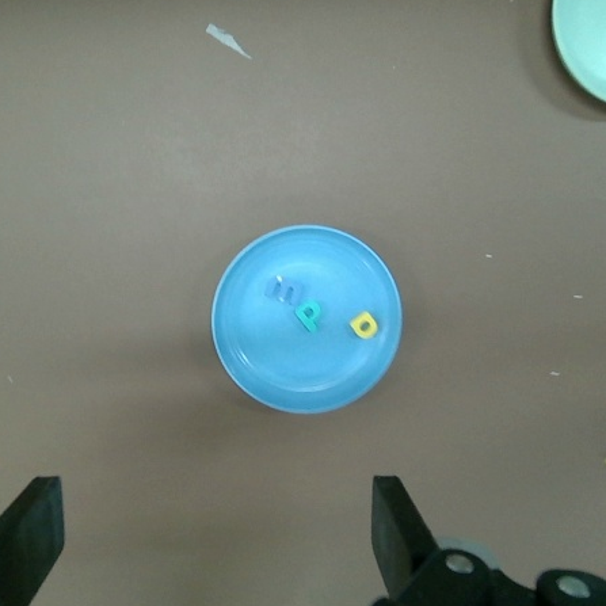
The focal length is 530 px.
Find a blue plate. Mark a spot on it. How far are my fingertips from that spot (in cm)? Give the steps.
Where the fingertips would meet: at (219, 487), depth ≈ 16.4 cm
Blue plate: at (309, 364), depth ≈ 57.0 cm
Forward = object depth − fingertip depth = 57.0 − 16.4 = 40.6 cm
Right of the fingertips ≈ 7.3 cm
Down from the fingertips ≈ 1.9 cm
Total distance = √(forward² + right² + down²) = √(40.6² + 7.3² + 1.9²) = 41.3 cm
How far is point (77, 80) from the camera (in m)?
0.537
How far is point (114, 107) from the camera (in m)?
0.541
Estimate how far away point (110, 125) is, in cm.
54.3
